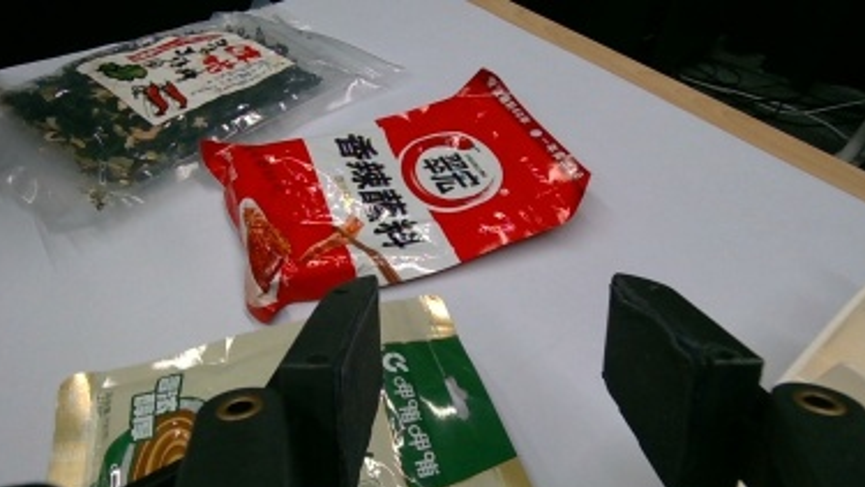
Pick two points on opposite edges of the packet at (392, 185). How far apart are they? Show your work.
Real span ≈ 20.8 cm
Edges: (239, 231), (553, 138)
Apparent span = √((553 - 239)² + (231 - 138)²) = 327 px
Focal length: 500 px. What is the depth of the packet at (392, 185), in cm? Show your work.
Depth = focal length · real span / apparent span = 500 · 20.8 / 327 = 31.8 cm
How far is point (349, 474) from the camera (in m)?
0.07
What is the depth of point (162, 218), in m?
0.31
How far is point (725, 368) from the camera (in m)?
0.07
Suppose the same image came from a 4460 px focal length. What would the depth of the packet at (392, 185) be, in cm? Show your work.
Depth = focal length · real span / apparent span = 4460 · 20.8 / 327 = 283.7 cm
